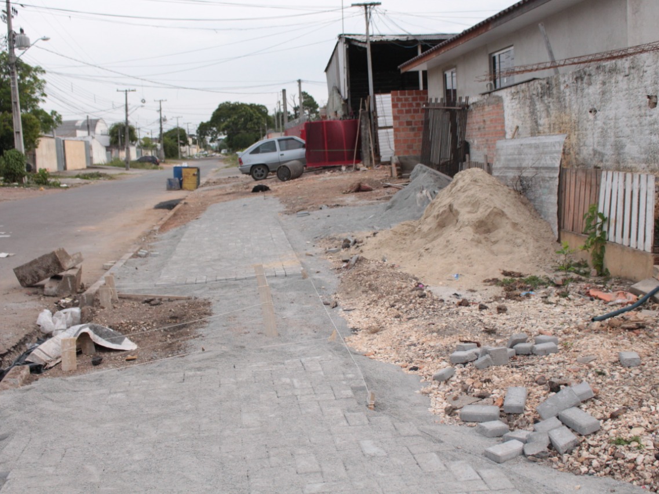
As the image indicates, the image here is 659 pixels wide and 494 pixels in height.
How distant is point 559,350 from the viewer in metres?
4.69

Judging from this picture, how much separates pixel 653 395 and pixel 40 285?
778cm

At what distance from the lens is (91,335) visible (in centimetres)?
574

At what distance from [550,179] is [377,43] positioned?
70.6 ft

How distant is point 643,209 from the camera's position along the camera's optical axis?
6.06 m

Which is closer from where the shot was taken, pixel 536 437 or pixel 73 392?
pixel 536 437

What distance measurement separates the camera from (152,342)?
6032 millimetres

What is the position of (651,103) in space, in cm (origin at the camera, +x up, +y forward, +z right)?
(150, 649, 336)

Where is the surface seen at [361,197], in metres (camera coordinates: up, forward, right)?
(1.29, 16.21, 0.83)

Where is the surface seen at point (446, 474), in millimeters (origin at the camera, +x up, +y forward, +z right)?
(-1195, 3281, 616)

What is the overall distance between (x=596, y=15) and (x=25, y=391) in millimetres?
10048

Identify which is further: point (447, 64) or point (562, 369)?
point (447, 64)

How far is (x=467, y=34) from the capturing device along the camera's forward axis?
13.9 metres

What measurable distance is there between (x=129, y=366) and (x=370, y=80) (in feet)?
76.2

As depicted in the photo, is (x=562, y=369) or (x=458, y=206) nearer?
(x=562, y=369)

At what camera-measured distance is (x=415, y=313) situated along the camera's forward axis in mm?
6244

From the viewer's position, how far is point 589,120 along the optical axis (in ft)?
25.3

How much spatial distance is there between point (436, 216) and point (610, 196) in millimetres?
2865

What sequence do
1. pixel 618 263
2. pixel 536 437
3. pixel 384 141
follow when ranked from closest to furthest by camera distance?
pixel 536 437, pixel 618 263, pixel 384 141

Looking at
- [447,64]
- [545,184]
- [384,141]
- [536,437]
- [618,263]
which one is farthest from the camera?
[384,141]

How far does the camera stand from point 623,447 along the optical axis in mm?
3284

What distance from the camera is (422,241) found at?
29.6 ft

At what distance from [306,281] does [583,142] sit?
394 cm
